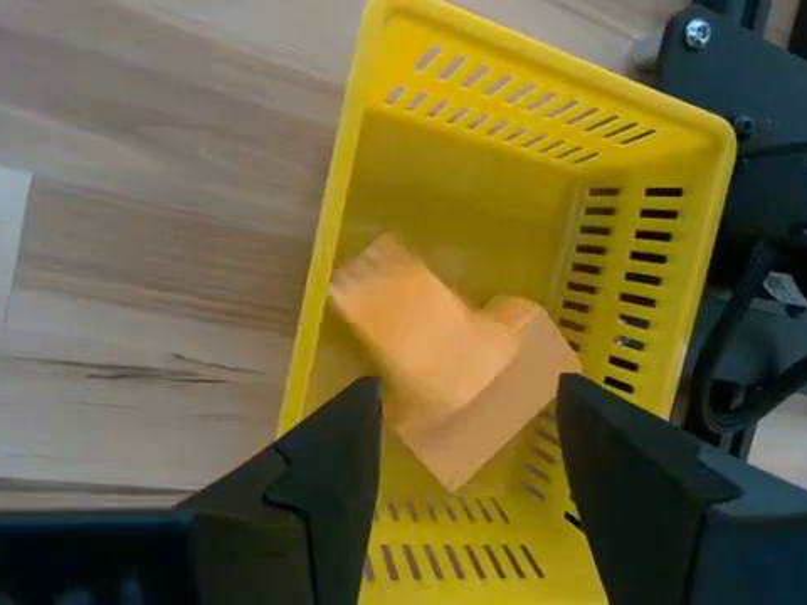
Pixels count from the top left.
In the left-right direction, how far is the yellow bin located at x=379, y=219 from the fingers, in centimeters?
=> Left: 2.6 centimeters
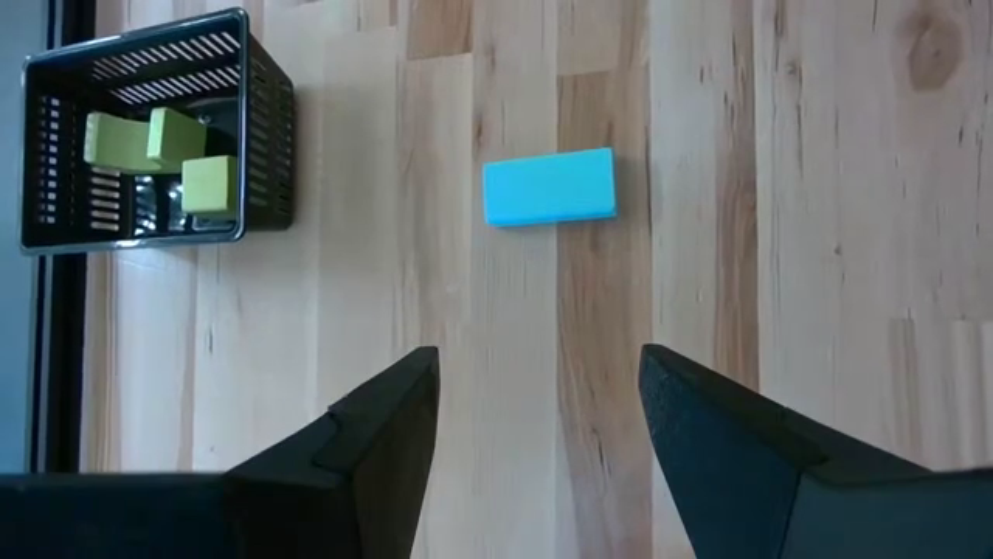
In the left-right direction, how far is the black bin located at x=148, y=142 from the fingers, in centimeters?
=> Left: 22.3 centimeters
